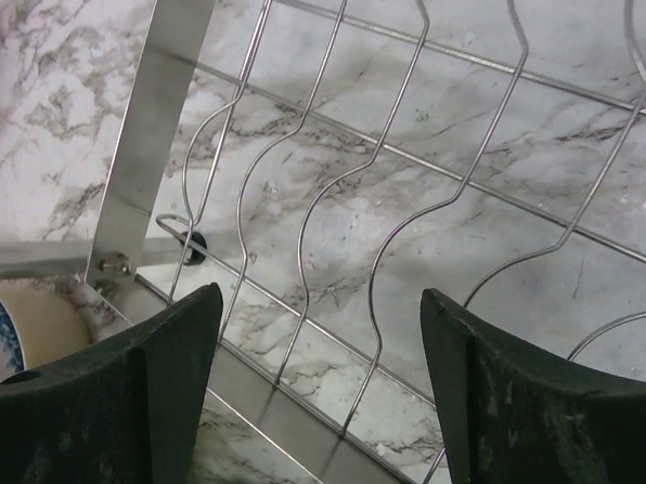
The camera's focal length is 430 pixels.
> Tell me how far into the scene point <478, 479> sits, measured from the camera.
89 mm
> What distance separates point <582, 219> from the camera?
178 mm
> distance from point <582, 219> to point <512, 349>?
119 mm
> Could you estimate how far point <73, 5> is from the camera?
338 mm
> how far past point <512, 349> is point <149, 94>, depth-wise
111 mm
> Give me the depth of point <236, 160>.
268 mm
> Not the pixel distance, the real one: how far is point <236, 160> from point <73, 5>?
210 mm
